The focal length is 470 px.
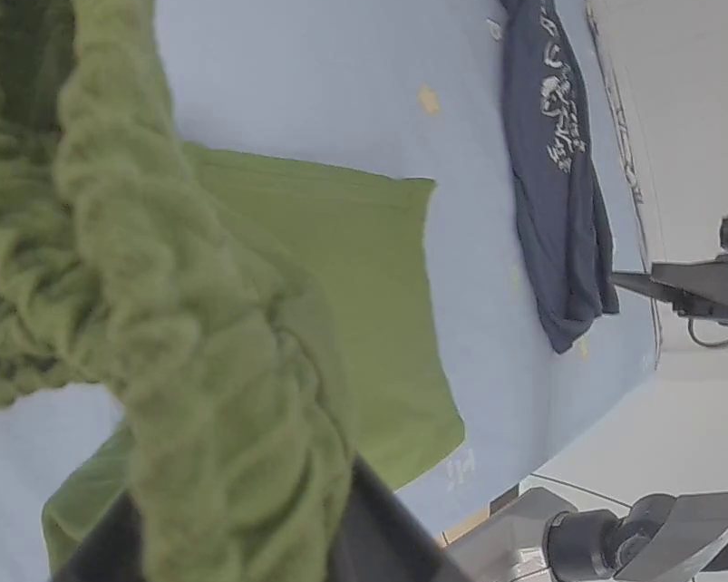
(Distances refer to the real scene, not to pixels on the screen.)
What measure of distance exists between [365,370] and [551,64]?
569mm

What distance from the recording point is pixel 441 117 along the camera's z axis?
511 millimetres

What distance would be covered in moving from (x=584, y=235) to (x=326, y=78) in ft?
1.602

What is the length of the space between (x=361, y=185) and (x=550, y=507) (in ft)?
1.584

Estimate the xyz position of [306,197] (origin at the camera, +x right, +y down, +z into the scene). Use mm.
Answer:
(-44, -73, 363)

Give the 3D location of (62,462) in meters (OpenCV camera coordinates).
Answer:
(-0.177, 0.116, 0.251)

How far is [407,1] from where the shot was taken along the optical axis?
1.599 ft

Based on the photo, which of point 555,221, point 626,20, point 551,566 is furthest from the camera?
point 626,20

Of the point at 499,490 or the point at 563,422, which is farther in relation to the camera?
the point at 563,422

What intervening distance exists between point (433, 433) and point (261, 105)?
0.323 metres

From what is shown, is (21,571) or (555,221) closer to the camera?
(21,571)

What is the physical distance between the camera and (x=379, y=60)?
0.447m

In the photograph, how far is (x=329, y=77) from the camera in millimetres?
399

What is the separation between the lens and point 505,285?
1.889 ft

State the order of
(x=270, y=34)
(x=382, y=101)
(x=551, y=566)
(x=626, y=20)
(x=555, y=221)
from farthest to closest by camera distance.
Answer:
(x=626, y=20) → (x=555, y=221) → (x=551, y=566) → (x=382, y=101) → (x=270, y=34)

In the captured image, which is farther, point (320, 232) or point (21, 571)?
point (320, 232)

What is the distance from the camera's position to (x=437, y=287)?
488 millimetres

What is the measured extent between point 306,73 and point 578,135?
54.6cm

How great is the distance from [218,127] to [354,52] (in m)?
0.183

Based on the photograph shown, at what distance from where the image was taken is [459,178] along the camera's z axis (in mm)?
525

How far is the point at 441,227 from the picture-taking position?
497 mm

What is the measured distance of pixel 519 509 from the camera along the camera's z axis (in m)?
0.587

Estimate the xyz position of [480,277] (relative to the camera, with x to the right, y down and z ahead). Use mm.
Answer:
(132, -12, 540)
